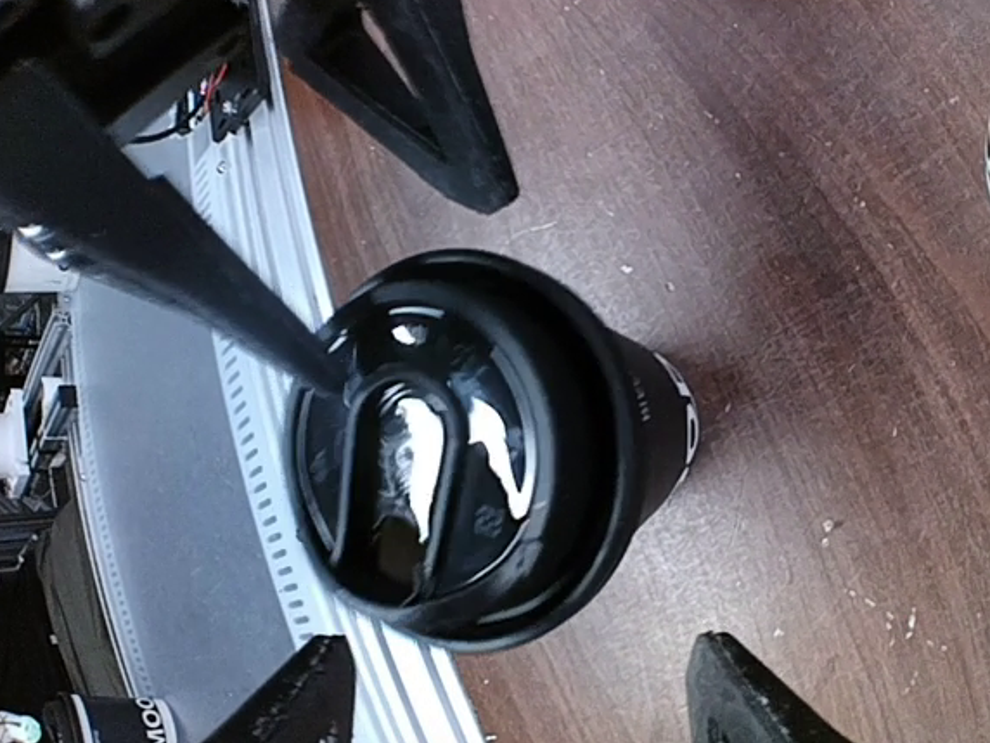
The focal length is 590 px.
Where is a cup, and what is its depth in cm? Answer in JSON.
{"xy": [488, 461], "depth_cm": 10.5}
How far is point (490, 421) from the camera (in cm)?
10.6
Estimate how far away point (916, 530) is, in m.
0.16
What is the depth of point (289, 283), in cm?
34.0
